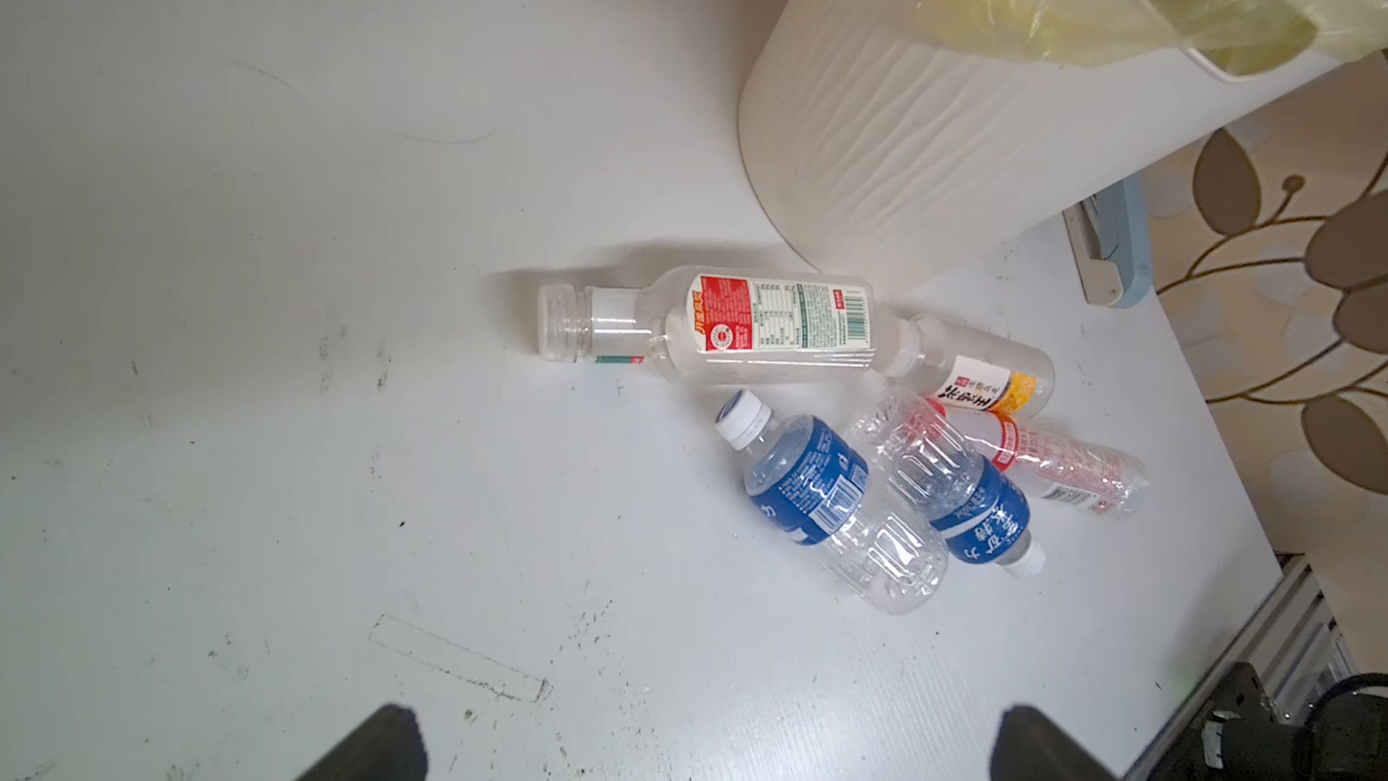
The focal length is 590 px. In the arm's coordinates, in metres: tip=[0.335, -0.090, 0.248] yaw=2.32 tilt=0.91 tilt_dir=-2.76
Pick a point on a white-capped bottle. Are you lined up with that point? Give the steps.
White-capped bottle: pixel (948, 361)
Going straight down, the gripper lands at: (507, 679)
Gap right in the picture ~ 0.270 m
Gap up in the picture ~ 0.190 m
Picture right, in the arm's axes = (cos(yaw), sin(yaw)) = (cos(2.32), sin(2.32)) = (-0.681, 0.732)
Picture up, in the arm's axes = (-sin(yaw), cos(yaw)) = (-0.732, -0.681)
Move = gap right * picture right + gap up * picture up = 0.270 * (-0.681, 0.732) + 0.190 * (-0.732, -0.681) = (-0.323, 0.068) m
New position = tip + move = (0.335, -0.090) + (-0.323, 0.068) = (0.012, -0.022) m
Distance to move = sqrt((-0.323)**2 + 0.068**2) = 0.330 m
Lined up (within 0.02 m)? 0.330 >= 0.02, so no
